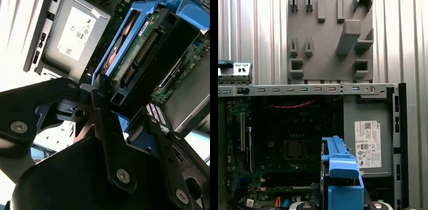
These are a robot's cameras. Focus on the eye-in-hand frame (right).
Q: Does the gap between the lens and the disk at (339,184) exceed 50 millimeters? Answer in JSON.
A: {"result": true}
Q: Does the gap between the lens and the point at (350,192) exceed 60 millimeters? Answer in JSON.
A: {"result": true}
Q: Does the gap between the lens and the point at (413,68) exceed 1000 millimeters? Answer in JSON.
A: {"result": false}
Q: Does the gap between the lens and the point at (358,70) exceed 290 millimeters? Answer in JSON.
A: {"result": true}
Q: Does the gap between the lens and the point at (369,115) exceed 520 millimeters? Answer in JSON.
A: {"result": false}
Q: Does the gap between the lens and the point at (221,51) exceed 1000 millimeters? Answer in JSON.
A: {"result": false}
Q: What's the straight distance from the point at (333,55) over to the disk at (339,184) in mm? Answer in JSON.
A: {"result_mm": 411}
Q: Give me the range from the camera to the point at (391,170). Measure in mm. Answer in JSON.
A: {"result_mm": 327}
